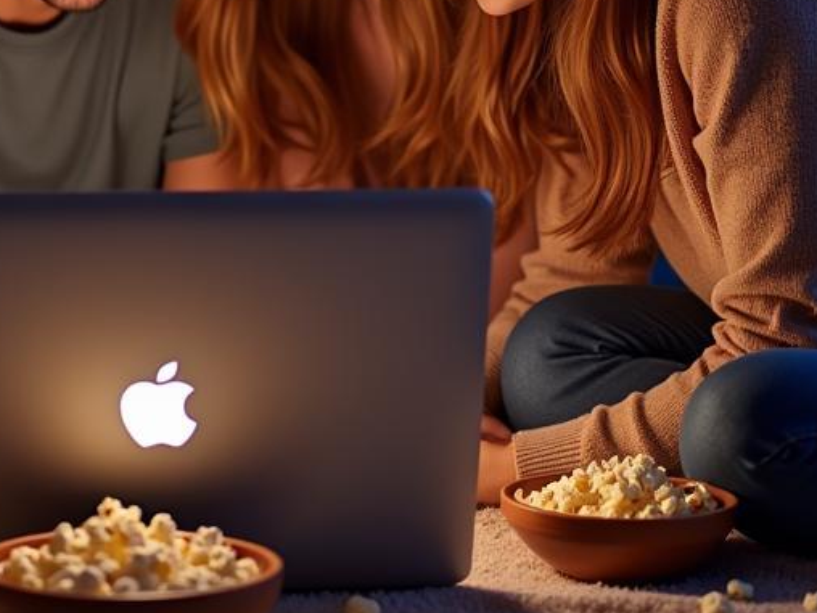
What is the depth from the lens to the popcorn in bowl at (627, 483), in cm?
169.4
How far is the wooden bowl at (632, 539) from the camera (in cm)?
166.4
